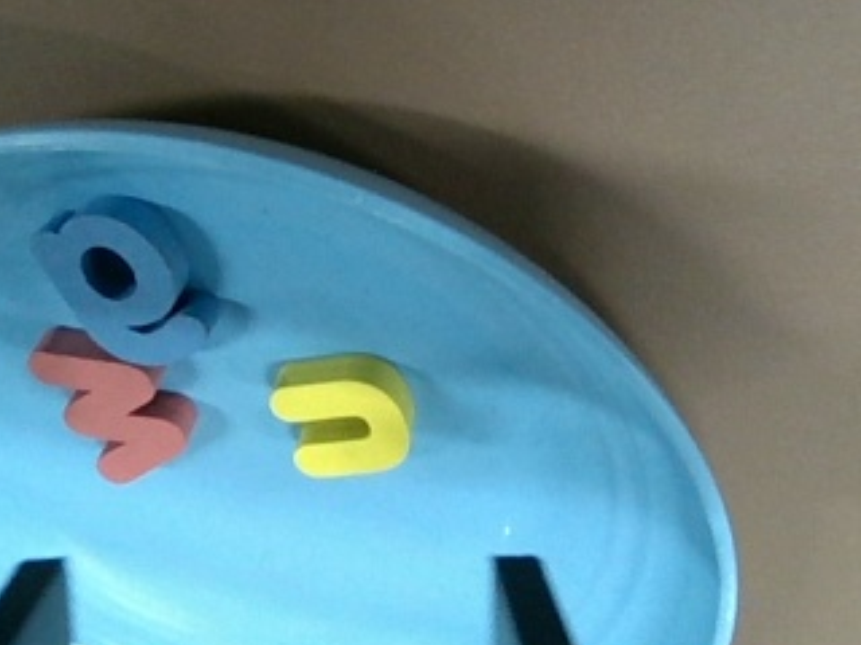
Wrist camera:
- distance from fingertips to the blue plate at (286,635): 8.3 cm
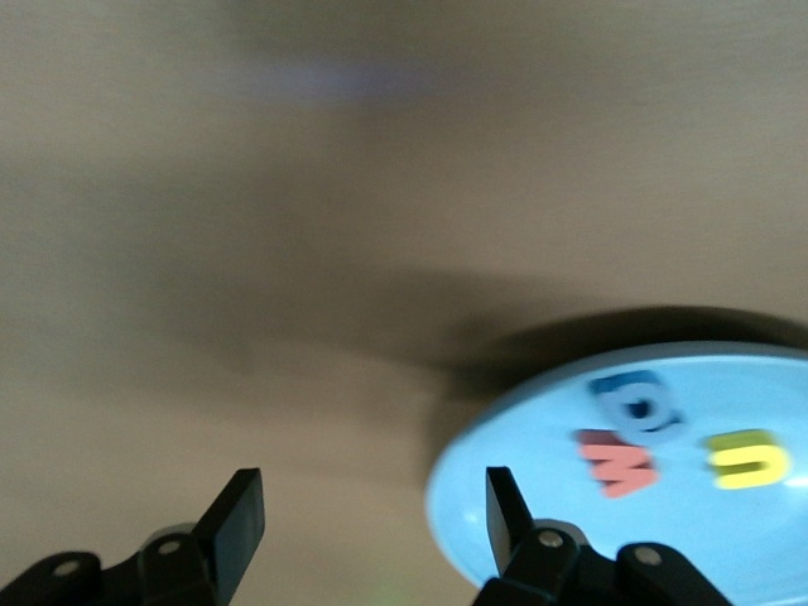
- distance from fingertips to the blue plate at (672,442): 11.7 cm
